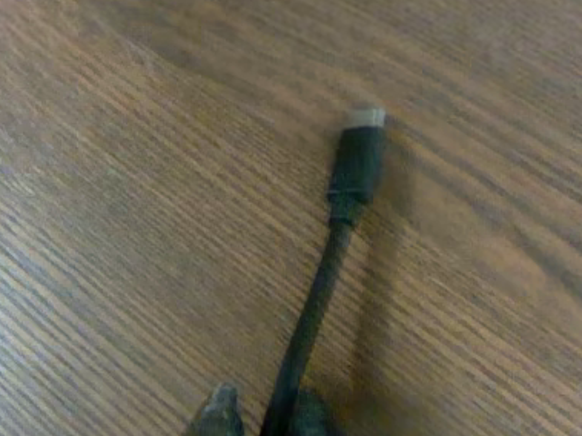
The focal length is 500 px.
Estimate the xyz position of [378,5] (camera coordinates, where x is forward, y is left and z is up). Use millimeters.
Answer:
(135, -23, 57)

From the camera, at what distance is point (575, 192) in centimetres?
12.1

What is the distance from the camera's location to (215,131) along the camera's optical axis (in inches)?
4.88

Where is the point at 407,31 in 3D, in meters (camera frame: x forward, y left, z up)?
(0.133, -0.031, 0.049)

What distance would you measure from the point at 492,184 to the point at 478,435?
2.23 inches

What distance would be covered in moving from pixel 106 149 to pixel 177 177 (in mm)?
20

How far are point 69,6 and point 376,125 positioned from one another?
0.09 meters

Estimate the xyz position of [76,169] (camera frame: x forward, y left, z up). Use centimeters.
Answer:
(12.0, 5.3, 1.2)

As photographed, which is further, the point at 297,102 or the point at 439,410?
the point at 297,102

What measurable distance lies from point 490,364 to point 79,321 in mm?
92

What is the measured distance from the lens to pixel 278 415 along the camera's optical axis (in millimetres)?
100

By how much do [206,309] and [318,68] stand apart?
0.220 ft

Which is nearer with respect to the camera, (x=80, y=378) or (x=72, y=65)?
(x=80, y=378)

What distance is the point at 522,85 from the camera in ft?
0.42

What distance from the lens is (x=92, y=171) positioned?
120 millimetres

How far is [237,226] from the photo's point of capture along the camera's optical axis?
0.12m

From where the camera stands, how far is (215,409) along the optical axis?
0.08 meters

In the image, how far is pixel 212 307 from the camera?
0.11 metres

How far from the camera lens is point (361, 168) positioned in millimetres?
117

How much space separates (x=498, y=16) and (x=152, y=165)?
0.10m
